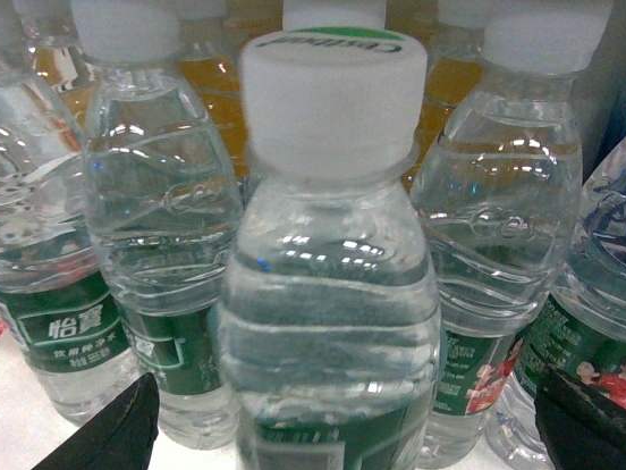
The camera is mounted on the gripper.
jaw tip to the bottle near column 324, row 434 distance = 1 cm.
